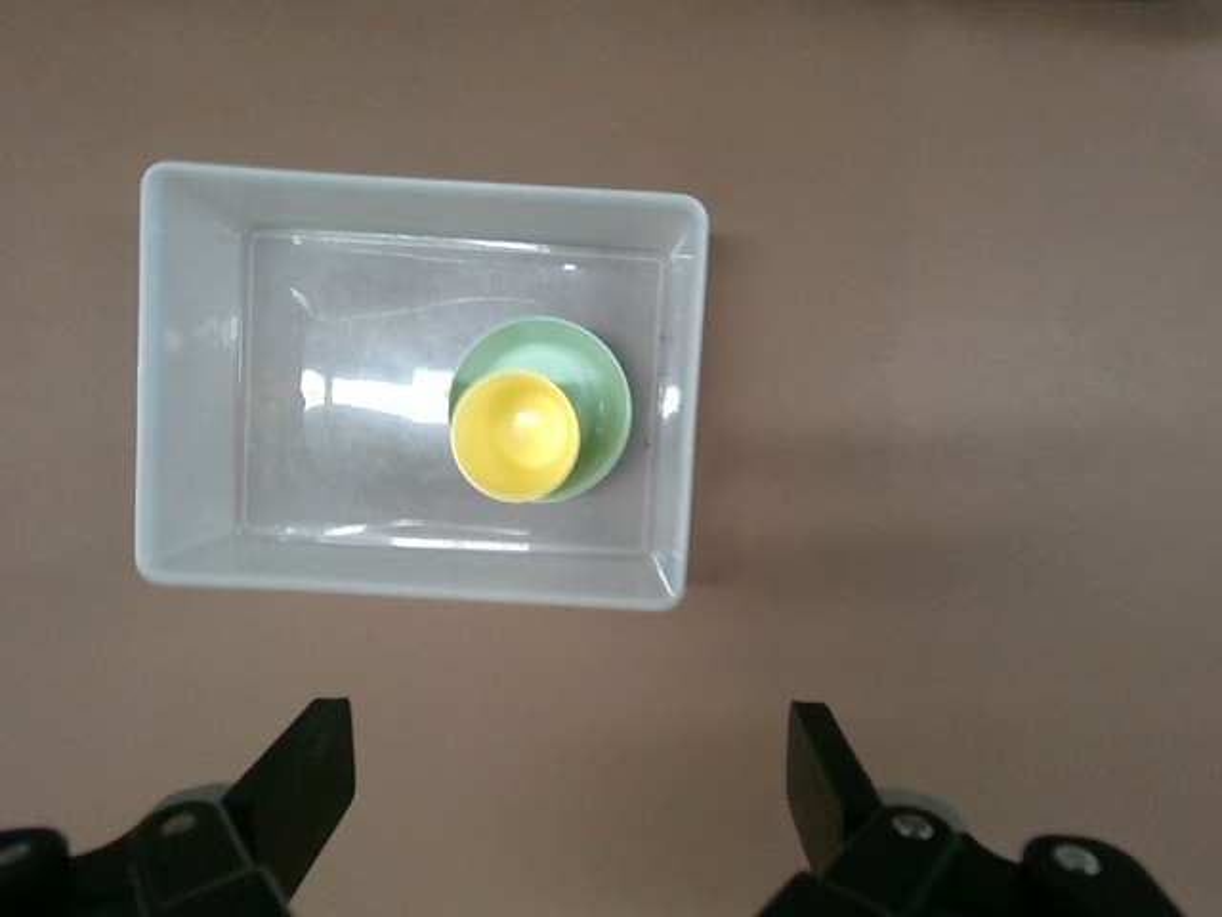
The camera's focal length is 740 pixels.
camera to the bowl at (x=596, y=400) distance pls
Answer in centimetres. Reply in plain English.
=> The bowl at (x=596, y=400) lies at roughly 51.0 cm from the camera.
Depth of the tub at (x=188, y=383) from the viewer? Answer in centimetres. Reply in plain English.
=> In camera coordinates, the tub at (x=188, y=383) has a depth of 46.2 cm.
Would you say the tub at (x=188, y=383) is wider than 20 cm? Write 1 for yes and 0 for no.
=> 1
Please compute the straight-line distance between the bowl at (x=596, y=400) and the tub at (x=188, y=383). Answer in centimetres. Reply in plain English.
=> Measured in 3D, the distance from the bowl at (x=596, y=400) to the tub at (x=188, y=383) is 26.0 cm.
